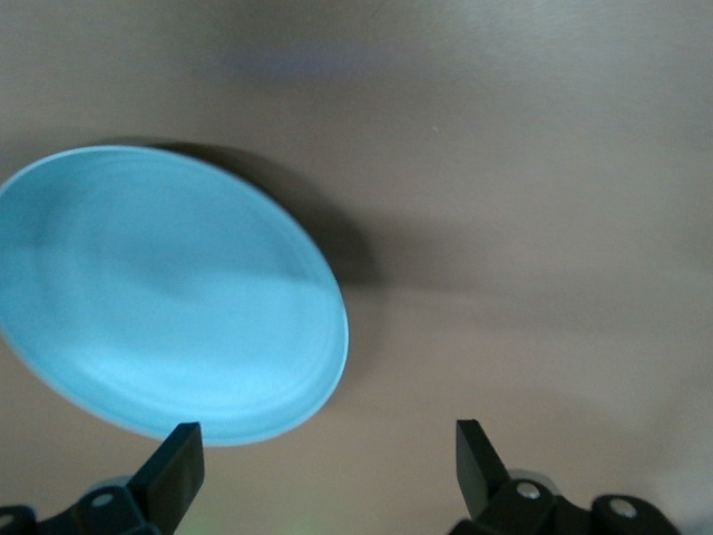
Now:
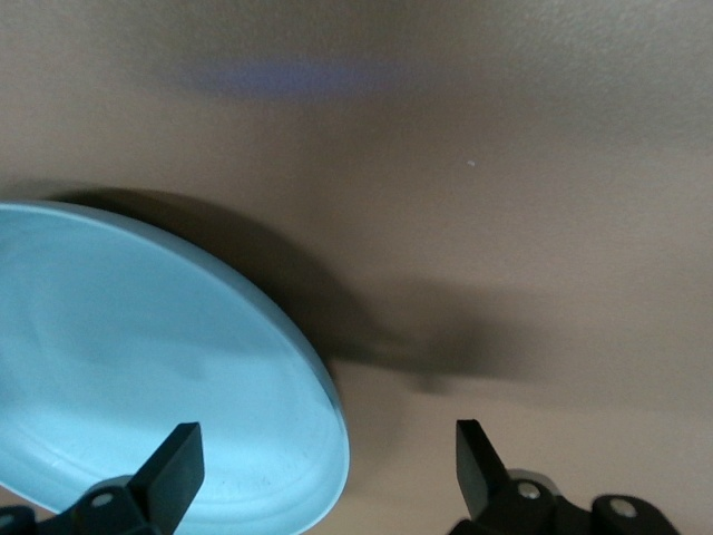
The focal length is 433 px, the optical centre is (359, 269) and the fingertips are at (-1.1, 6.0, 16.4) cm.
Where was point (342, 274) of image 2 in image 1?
[347, 210]
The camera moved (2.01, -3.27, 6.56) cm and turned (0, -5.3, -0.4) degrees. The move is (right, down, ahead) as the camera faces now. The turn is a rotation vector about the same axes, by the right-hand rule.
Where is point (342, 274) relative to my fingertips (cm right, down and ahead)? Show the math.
Match in image 1: (347, 210)
Lens distortion: small
Corrected for the turn = (347, 210) rotated by (0, 5.3, 0.4) degrees = (388, 210)
Parallax in y = 210 - 274 = -64 px
Pixels from centre = 210 - 269 = -59 px
Depth = (focal length * move down - pixels from centre * move ahead) / parallax = (433 * (-3.27) - (-59) * 6.56) / (-64) = (-1415.91 - (-387.04)) / (-64) = -1028.87 / (-64) = 16.1 cm
Right of the camera = (x - centre x) * depth / focal length = (342 - 359) * 16.1 / 433 = -0.6 cm
Down from the camera = (y - centre y) * depth / focal length = (274 - 269) * 16.1 / 433 = 0.2 cm
From the fingertips = (right, down, depth) - fingertips = (-0.6, 0.2, 16.1) - (-1.1, 6.0, 16.4) = (0.5, -5.8, -0.3) cm
Would closing now pinch that exact spot? no
